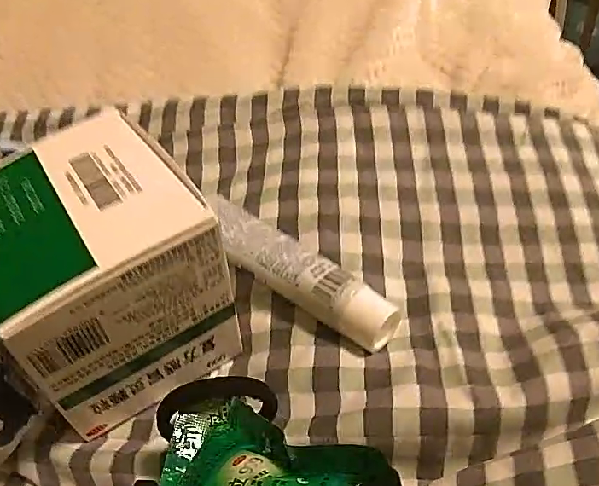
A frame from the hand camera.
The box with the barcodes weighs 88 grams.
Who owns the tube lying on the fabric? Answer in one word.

Unknown

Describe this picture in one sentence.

A printed box, a tube and a shiny crumpled wrapper lie on checked fabric, with a fluffy cream-coloured cover behind them.

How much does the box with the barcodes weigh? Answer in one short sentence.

The box weighs 88 grams.

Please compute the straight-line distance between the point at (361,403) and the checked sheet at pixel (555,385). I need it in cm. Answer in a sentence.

My estimate is 6.4cm.

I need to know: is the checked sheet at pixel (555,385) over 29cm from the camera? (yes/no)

No

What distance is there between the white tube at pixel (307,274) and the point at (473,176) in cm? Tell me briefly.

Somewhere around 9.1cm.

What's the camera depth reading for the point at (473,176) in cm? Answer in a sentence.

It's 22.0cm away.

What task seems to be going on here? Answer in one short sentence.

It may be tidying or picking up small items from a bed, but the photo doesn't make it certain.

